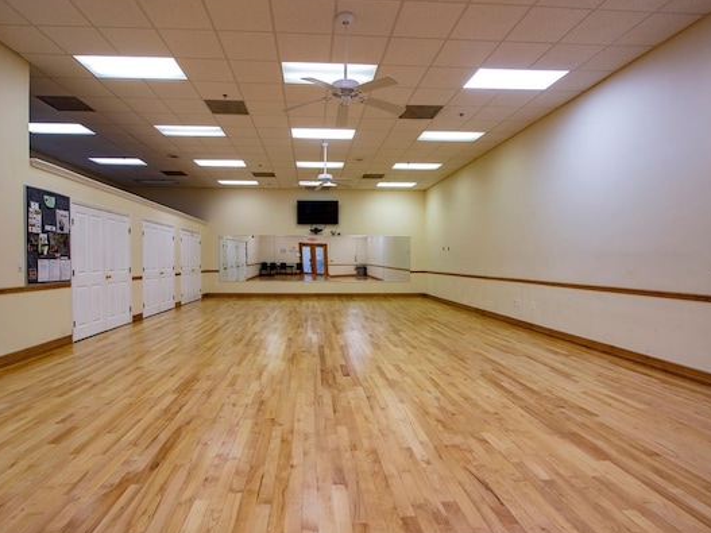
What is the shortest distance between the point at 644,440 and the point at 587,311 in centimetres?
320

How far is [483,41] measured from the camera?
169 inches

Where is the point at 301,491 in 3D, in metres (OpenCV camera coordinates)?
(-0.28, 1.15, 1.90)

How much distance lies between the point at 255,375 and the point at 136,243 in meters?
5.02

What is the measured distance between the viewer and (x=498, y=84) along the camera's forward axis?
5.37 metres

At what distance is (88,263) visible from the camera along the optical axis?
18.3 feet

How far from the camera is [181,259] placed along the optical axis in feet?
31.6

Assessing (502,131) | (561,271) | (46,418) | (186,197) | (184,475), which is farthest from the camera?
(186,197)

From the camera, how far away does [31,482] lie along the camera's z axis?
73.7 inches

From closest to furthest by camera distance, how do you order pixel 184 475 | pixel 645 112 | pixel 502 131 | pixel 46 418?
pixel 184 475
pixel 46 418
pixel 645 112
pixel 502 131

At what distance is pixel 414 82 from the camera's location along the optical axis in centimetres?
515

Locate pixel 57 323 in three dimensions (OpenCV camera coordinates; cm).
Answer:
(-398, 76, 479)

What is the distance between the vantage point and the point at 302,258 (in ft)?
56.3

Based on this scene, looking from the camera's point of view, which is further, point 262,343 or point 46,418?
point 262,343

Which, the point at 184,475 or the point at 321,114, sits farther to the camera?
the point at 321,114

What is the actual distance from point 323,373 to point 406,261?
9.18 meters

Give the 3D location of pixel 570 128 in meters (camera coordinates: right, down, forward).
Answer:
(3.17, -2.04, 5.95)

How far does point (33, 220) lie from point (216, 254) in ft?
23.9

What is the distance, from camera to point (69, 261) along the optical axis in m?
5.08

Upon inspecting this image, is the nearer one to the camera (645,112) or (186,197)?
(645,112)

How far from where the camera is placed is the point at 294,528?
1634mm

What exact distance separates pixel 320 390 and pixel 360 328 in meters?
3.31

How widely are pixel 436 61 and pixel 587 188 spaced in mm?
2794
